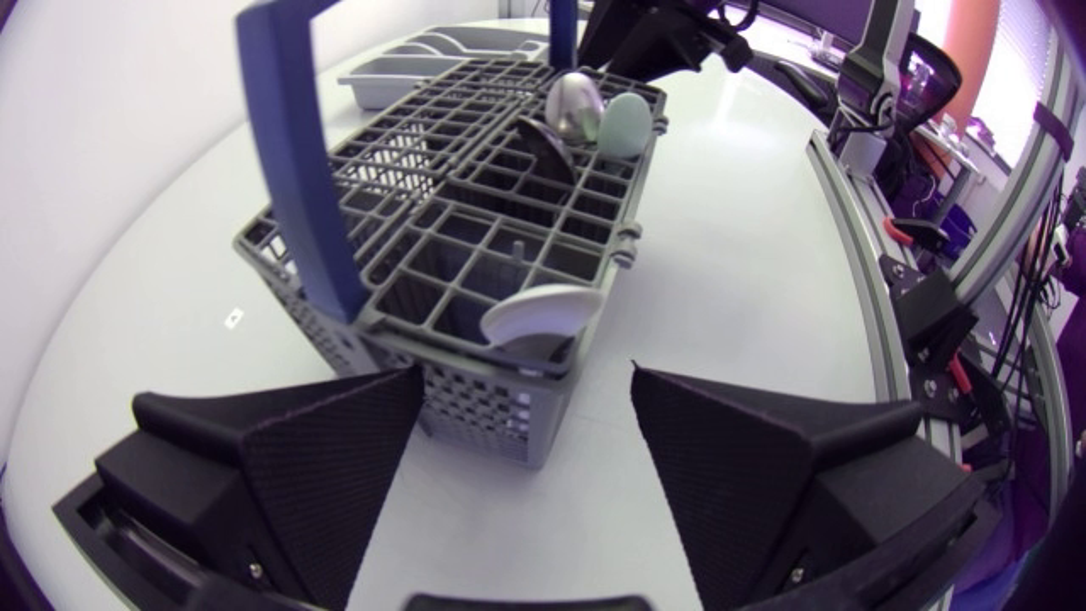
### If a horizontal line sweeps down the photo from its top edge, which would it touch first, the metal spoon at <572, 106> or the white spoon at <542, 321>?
The metal spoon

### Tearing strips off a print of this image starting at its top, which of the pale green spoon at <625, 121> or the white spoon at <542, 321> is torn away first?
The pale green spoon

